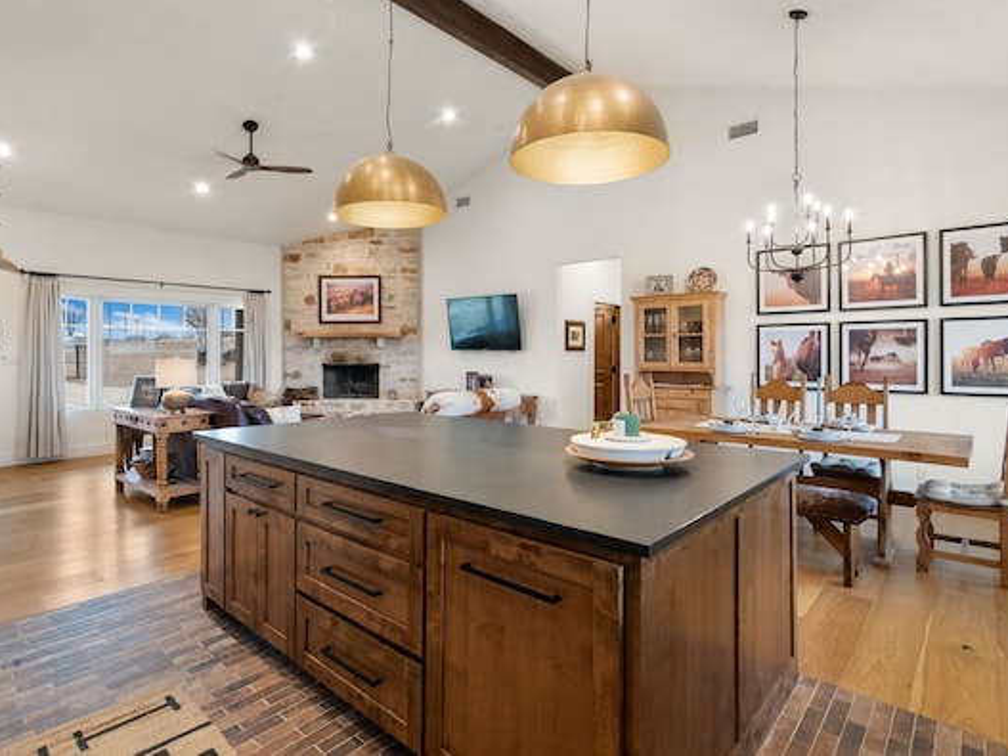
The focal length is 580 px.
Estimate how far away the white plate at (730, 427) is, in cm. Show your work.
Opposite edges: (707, 427), (752, 427)
True size ≈ 28.5 cm
Size in the image = 752 - 707 = 45 px
Depth = focal length * true size / size in the image = 580 * 28.5 / 45 = 367.3 cm
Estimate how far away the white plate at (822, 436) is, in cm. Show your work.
Opposite edges: (797, 433), (847, 438)
True size ≈ 29.2 cm
Size in the image = sqrt((847 - 797)^2 + (438 - 433)^2) = 50 px
Depth = focal length * true size / size in the image = 580 * 29.2 / 50 = 338.7 cm
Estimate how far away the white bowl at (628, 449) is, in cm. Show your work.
Opposite edges: (569, 447), (686, 448)
True size ≈ 35.6 cm
Size in the image = sqrt((686 - 569)^2 + (448 - 447)^2) = 117 px
Depth = focal length * true size / size in the image = 580 * 35.6 / 117 = 176.5 cm
